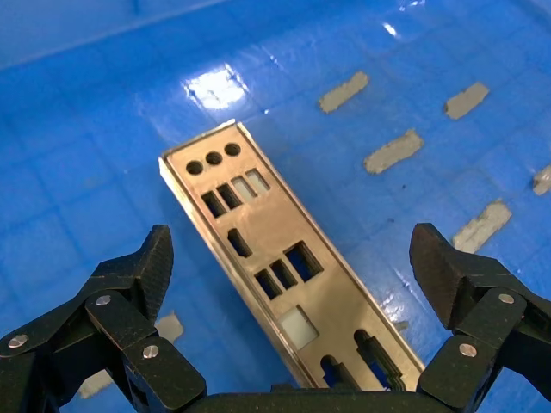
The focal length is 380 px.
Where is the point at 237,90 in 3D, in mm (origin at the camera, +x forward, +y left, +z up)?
(219, 23, 68)

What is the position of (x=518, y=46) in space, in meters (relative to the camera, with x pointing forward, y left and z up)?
(0.294, -0.188, 0.123)

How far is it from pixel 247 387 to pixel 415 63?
230 mm

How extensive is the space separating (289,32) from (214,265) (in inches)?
6.50

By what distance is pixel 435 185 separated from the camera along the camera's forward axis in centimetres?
21.8

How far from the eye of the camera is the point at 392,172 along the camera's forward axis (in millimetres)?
216

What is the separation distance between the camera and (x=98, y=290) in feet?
0.36

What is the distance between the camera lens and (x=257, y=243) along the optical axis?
6.52 inches

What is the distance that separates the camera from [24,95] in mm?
192

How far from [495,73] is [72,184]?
0.939 feet

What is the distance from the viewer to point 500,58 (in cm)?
28.2

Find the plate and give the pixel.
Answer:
[269,233]

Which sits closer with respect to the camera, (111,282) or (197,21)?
(111,282)

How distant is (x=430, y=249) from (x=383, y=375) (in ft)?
0.18

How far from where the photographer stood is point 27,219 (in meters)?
0.17

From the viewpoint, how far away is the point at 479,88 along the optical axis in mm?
263

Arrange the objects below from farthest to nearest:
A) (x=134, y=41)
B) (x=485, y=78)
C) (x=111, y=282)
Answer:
(x=485, y=78)
(x=134, y=41)
(x=111, y=282)

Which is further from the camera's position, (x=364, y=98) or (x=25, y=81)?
(x=364, y=98)

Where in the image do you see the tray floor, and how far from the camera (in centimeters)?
(27, 172), 17.4 centimeters
